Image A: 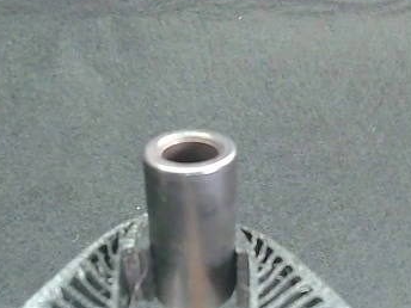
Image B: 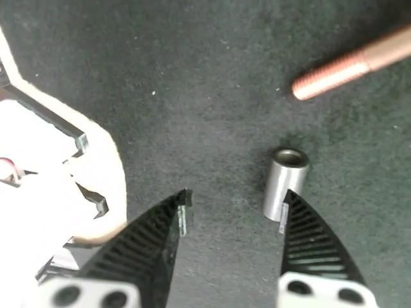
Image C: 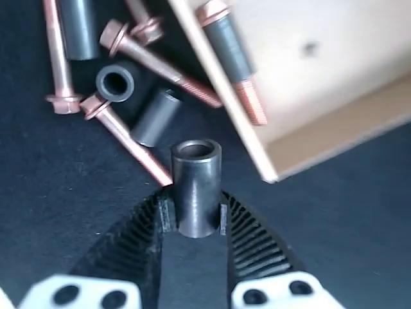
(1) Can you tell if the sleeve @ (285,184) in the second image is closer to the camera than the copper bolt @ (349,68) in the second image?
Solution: no
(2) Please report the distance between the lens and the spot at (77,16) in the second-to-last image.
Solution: 14.3 centimetres
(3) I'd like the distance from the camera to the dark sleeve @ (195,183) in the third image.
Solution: 11.3 centimetres
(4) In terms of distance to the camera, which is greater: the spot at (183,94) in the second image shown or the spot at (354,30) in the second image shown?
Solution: the spot at (183,94) in the second image shown
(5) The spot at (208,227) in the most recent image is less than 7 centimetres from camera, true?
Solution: no
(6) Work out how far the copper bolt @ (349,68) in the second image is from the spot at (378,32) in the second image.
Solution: 1.6 centimetres
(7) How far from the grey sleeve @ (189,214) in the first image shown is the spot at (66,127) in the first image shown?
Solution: 14.4 centimetres
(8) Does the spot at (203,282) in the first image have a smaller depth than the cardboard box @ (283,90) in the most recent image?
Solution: yes
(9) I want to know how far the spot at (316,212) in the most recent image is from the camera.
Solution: 22.5 centimetres
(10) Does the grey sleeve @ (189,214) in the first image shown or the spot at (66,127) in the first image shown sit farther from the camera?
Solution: the spot at (66,127) in the first image shown
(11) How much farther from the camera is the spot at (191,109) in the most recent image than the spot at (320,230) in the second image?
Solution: 8.1 centimetres
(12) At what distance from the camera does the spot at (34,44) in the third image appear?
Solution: 15.9 centimetres
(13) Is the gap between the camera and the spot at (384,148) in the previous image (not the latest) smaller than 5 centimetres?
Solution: no
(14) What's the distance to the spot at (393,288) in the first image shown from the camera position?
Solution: 27.1 centimetres
